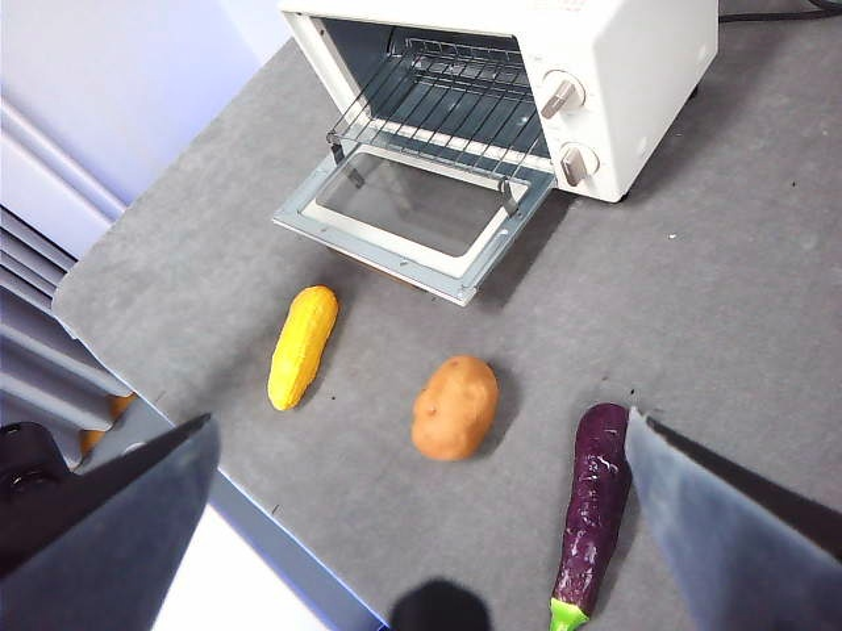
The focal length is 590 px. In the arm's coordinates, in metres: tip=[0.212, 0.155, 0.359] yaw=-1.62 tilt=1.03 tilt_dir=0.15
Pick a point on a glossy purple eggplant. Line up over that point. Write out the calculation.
Glossy purple eggplant: pixel (595, 505)
Going straight down, the gripper lands: below the image
Error right in the image ≈ 0.023 m
Error up in the image ≈ 0.078 m
Image right, in the arm's axes = (cos(yaw), sin(yaw)) = (cos(-1.62), sin(-1.62)) = (-0.049, -0.999)
Image up, in the arm's axes = (-sin(yaw), cos(yaw)) = (0.999, -0.049)
Move = error right · image right + error up · image up = 0.023 · (-0.049, -0.999) + 0.078 · (0.999, -0.049) = (0.077, -0.027) m
Target = tip + move = (0.212, 0.155) + (0.077, -0.027) = (0.289, 0.128) m
Length of the move = √(0.077² + (-0.027)²) = 0.082 m
Lined up before moving (within 0.02 m)? 0.082 ≥ 0.02, so no
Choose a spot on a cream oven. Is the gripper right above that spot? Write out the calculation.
Cream oven: pixel (579, 78)
Going straight down, the gripper lands: below the image
Error right in the image ≈ 0.063 m
Error up in the image ≈ 0.345 m
Image right, in the arm's axes = (cos(yaw), sin(yaw)) = (cos(-1.62), sin(-1.62)) = (-0.049, -0.999)
Image up, in the arm's axes = (-sin(yaw), cos(yaw)) = (0.999, -0.049)
Move = error right · image right + error up · image up = 0.063 · (-0.049, -0.999) + 0.345 · (0.999, -0.049) = (0.342, -0.080) m
Target = tip + move = (0.212, 0.155) + (0.342, -0.080) = (0.554, 0.075) m
Length of the move = √(0.342² + (-0.080)²) = 0.351 m
Lined up (within 0.02 m)? 0.351 ≥ 0.02, so no
